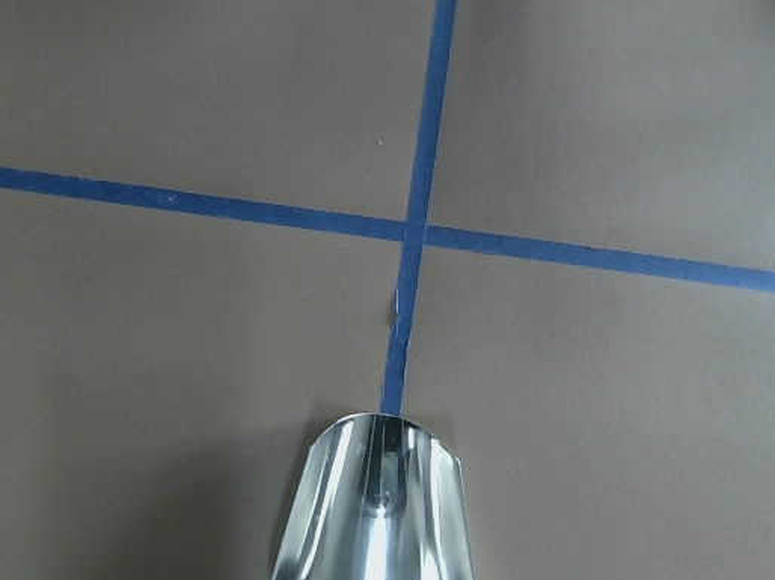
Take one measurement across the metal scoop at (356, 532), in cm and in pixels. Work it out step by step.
Physical size ~ 8.5 cm
Endpoints: (285, 532), (466, 532)
Size in the image = 466 - 285 = 181 px
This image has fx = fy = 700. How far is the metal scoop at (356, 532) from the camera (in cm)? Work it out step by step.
Depth = focal length * physical size / size in the image = 700 * 8.5 / 181 = 32.9 cm
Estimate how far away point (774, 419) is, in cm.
35.0
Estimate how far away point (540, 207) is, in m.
0.343
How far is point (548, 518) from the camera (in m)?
0.345
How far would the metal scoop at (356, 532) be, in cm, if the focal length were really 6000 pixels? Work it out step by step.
Depth = focal length * physical size / size in the image = 6000 * 8.5 / 181 = 281.8 cm
